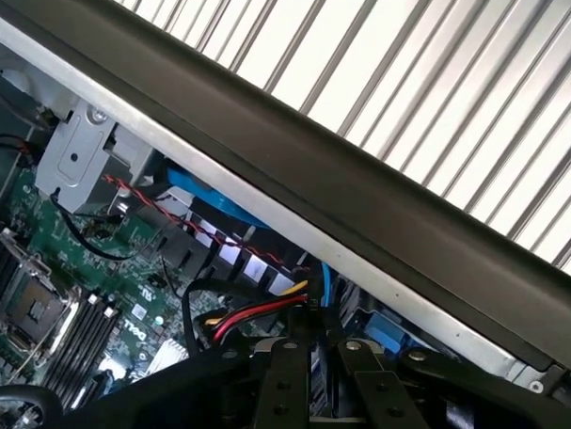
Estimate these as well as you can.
> dist the surface at x=511, y=274 to the surface at x=277, y=55? (Unit: mm) Roughly is fine. Tell me briefly.
274 mm or so.
> Check whether the distance from the camera to the surface at x=227, y=17 exceeds 100 mm.
yes
> Say how far the surface at x=398, y=138 is from the surface at x=245, y=284. (Unit: mm) Roughly is fine. Tell me briefly.
Close to 181 mm.
> quick q: the surface at x=277, y=55 under 100 mm from the cam?
no
